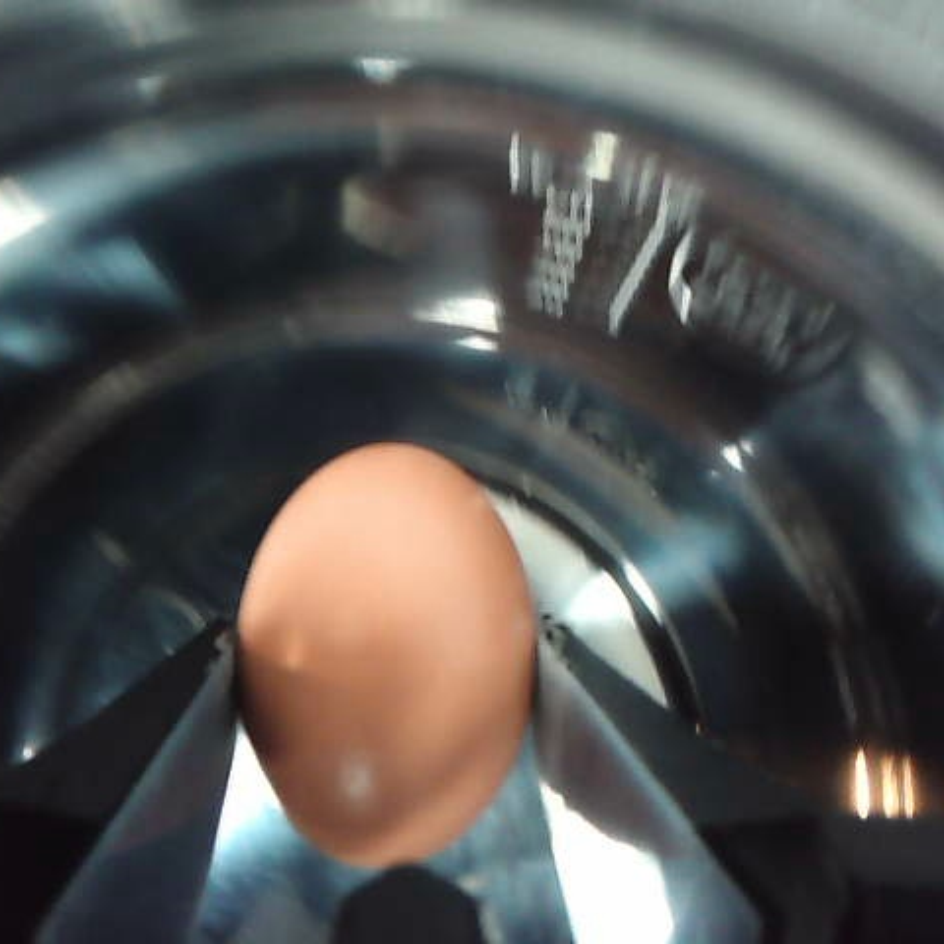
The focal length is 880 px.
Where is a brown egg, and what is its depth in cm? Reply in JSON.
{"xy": [388, 614], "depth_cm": 10.8}
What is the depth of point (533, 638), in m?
0.12
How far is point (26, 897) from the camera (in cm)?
6.4
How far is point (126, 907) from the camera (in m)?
0.08
